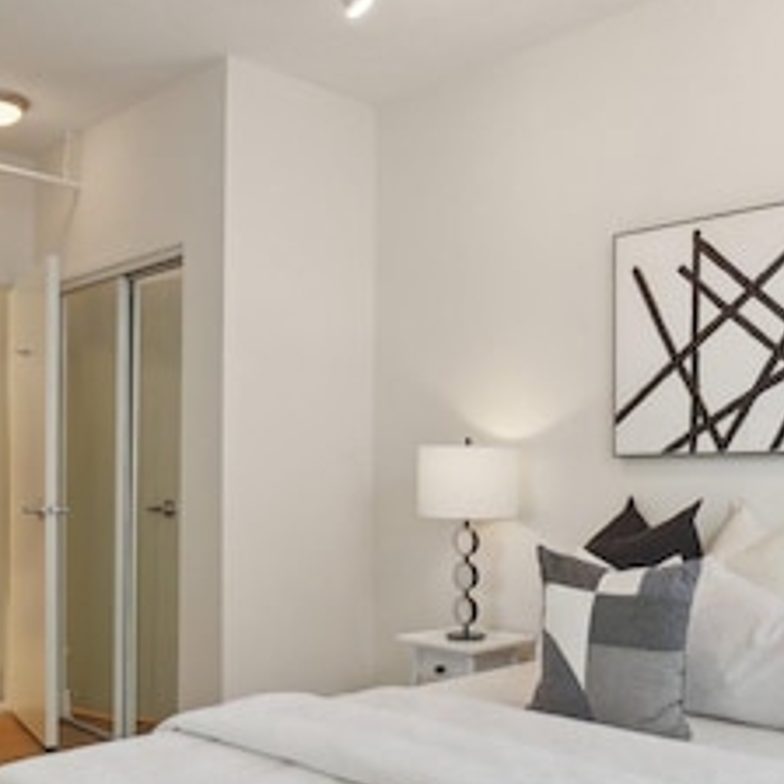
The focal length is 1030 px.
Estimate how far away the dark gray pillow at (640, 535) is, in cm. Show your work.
Edge pixels: (585, 544), (702, 544)
True size ≈ 36.1 cm
Size in the image = 702 − 585 = 117 px
Distance = focal length × true size / size in the image = 1030 × 36.1 / 117 = 317.8 cm
